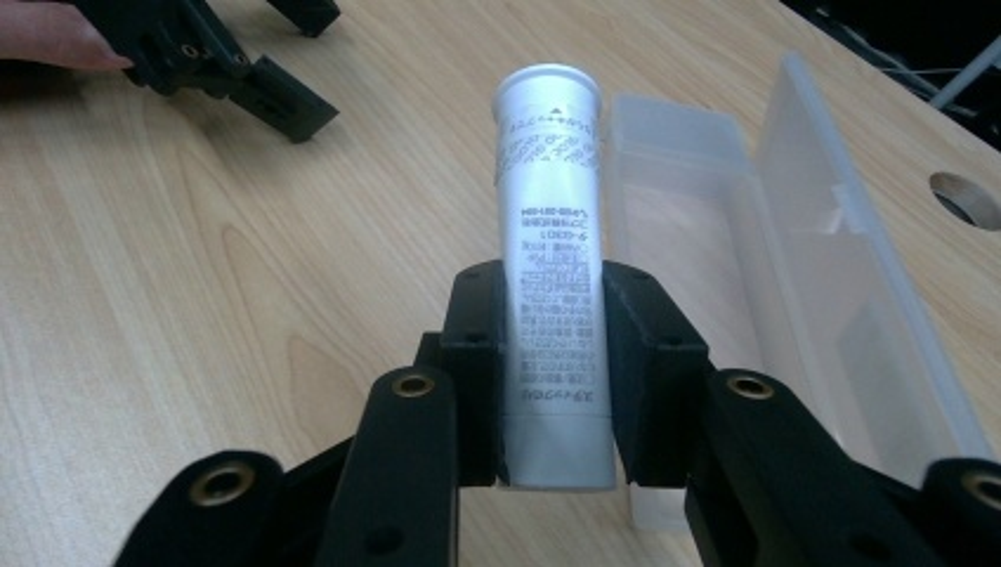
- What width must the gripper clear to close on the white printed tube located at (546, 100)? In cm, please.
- 1.8 cm
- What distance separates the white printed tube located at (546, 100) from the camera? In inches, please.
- 4.6 in
